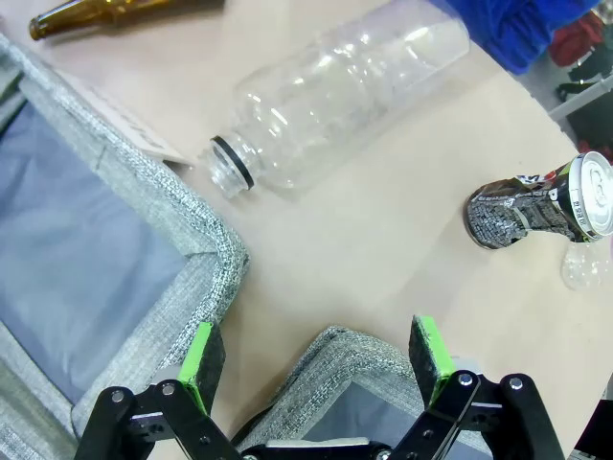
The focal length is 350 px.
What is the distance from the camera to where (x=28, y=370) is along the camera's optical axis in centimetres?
20.2

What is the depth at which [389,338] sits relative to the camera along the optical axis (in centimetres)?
25.9

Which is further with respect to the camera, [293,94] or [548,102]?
[548,102]

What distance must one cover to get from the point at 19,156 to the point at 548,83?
1.901 m

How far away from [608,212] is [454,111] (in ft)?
0.578

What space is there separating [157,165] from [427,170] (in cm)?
21.6

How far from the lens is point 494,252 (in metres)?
0.282

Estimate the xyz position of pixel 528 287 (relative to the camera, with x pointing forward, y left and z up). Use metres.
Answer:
(0.284, -0.211, -0.049)

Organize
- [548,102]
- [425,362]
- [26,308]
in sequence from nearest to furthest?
[425,362], [26,308], [548,102]

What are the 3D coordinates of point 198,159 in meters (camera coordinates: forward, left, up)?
(0.255, 0.083, 0.059)

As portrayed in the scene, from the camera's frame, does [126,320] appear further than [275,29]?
No

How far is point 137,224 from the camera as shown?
0.238 meters

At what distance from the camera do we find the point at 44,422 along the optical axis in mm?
183

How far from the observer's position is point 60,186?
0.759 ft

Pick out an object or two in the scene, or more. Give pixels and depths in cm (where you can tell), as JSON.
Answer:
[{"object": "dented dark can", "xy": [537, 209], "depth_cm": 19.9}, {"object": "plastic basket", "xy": [207, 254]}, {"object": "clear plastic bottle", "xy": [334, 86]}]

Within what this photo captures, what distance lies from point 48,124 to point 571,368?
1.867 feet

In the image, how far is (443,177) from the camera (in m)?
0.283

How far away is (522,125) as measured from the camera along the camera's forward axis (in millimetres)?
308
